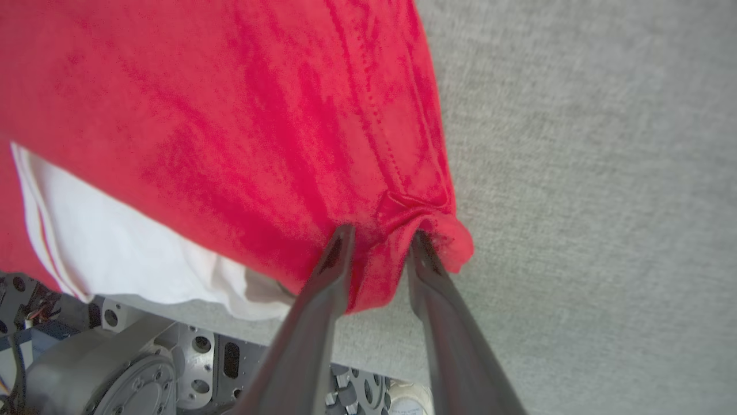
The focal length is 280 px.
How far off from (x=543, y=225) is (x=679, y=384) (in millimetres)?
98

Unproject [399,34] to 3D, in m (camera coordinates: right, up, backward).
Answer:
(0.010, 0.056, -0.092)

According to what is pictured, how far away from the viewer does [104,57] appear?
102 millimetres

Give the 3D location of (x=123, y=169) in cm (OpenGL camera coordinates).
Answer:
(-9.6, 1.4, -10.8)

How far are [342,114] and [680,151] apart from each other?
12.1 cm

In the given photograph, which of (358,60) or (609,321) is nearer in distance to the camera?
(358,60)

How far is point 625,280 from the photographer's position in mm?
111

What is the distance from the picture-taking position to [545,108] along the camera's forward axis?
10.1cm

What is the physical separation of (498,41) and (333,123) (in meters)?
0.07

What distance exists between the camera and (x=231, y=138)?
0.10m

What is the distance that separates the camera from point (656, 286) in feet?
0.36

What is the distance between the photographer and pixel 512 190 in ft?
0.36

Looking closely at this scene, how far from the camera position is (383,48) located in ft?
0.30

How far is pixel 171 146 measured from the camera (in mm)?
106

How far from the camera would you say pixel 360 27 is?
0.09m

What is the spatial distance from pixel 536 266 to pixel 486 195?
0.04 metres

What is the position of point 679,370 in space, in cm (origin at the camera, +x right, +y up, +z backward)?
(13.4, -7.1, -11.3)

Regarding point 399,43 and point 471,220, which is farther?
point 471,220

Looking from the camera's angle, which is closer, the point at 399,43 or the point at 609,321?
the point at 399,43

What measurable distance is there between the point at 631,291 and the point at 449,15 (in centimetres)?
12.9

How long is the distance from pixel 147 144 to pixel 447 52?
11.8 cm
